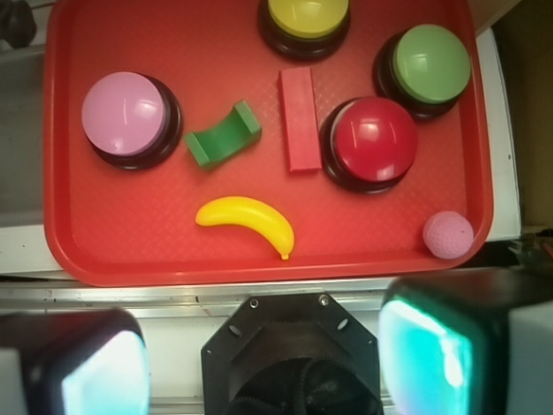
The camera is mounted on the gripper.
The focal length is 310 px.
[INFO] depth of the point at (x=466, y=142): 29.9 cm.
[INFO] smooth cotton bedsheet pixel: Smooth cotton bedsheet not found.
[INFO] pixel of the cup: No cup in this image.
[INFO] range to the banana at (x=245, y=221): 26.0 cm.
